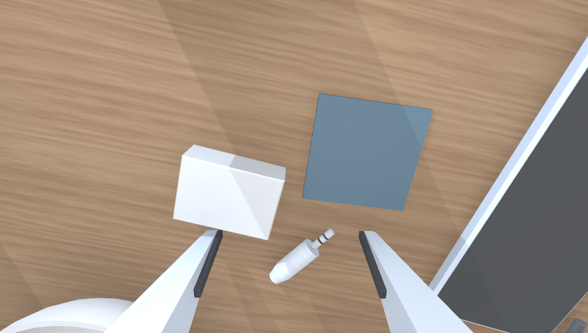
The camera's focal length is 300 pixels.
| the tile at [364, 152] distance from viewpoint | 137 mm. |
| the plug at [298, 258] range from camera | 149 mm. |
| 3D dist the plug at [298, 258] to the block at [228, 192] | 50 mm. |
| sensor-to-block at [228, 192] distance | 128 mm. |
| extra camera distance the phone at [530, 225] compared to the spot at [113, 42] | 21 mm. |
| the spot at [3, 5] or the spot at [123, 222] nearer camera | The spot at [3, 5]. |
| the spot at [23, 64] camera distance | 126 mm. |
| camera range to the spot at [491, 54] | 124 mm. |
